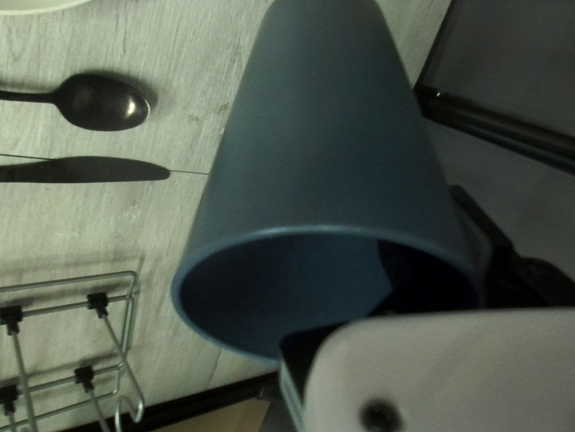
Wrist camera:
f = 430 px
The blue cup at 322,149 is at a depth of 106 millimeters.
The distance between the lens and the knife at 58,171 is 315 millimeters.
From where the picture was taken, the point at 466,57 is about 541 millimeters away.
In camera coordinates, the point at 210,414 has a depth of 598 millimeters.
